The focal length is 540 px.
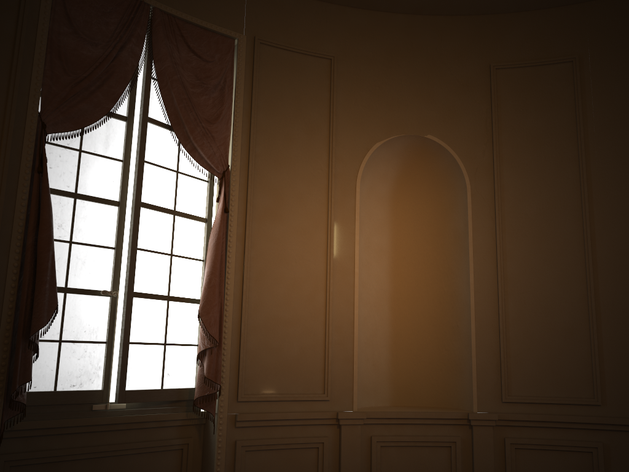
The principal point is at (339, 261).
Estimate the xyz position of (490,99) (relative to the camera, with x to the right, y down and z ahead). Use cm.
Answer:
(128, -137, 463)

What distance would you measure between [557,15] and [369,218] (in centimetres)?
235

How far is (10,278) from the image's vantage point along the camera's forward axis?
302cm

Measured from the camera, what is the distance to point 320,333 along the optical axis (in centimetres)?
415

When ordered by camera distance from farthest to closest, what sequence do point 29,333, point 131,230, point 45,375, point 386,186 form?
point 386,186
point 131,230
point 45,375
point 29,333

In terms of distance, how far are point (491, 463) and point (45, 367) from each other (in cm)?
315

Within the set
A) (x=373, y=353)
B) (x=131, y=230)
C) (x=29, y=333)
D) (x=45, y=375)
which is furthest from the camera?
(x=373, y=353)

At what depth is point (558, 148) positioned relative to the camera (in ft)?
14.6

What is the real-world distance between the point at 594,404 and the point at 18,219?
403 centimetres

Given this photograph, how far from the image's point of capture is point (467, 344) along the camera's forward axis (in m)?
4.37

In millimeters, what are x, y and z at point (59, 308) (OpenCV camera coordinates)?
(-1759, 299, 3417)

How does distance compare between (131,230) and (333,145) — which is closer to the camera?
(131,230)

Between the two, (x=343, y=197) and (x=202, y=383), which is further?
(x=343, y=197)

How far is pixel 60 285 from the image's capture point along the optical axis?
3.44 m

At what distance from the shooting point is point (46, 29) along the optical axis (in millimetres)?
3310

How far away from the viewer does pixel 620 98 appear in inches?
171

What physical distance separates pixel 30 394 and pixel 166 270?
1131 millimetres

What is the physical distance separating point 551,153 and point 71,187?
3.62 m

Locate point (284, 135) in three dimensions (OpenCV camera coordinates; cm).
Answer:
(-44, -99, 431)

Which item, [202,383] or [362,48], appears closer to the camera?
[202,383]

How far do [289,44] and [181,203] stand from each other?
1.61 meters

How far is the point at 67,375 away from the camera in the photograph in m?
3.40

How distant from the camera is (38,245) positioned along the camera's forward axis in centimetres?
305
